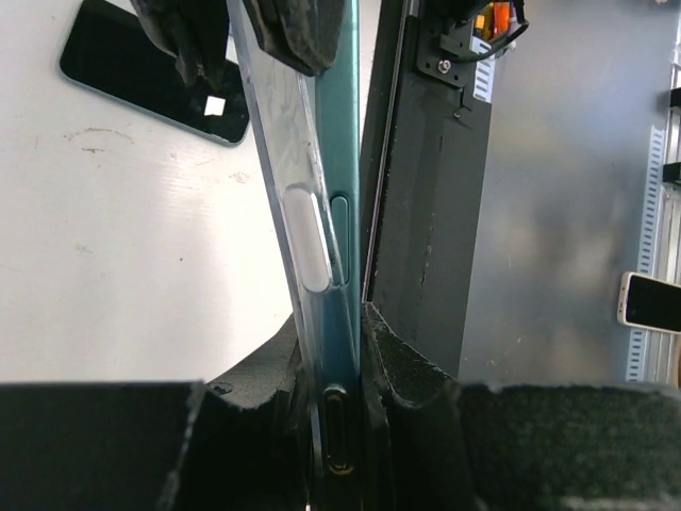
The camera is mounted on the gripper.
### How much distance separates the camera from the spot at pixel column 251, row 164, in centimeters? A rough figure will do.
About 38 centimeters.

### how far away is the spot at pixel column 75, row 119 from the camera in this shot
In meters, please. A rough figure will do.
About 0.32 meters.

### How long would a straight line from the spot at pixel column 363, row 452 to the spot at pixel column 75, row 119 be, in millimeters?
About 347 millimeters.

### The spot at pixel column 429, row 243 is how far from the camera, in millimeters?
About 463 millimeters.

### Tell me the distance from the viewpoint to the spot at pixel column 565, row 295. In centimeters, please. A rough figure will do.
About 55 centimeters.

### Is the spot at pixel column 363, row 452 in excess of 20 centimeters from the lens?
No.

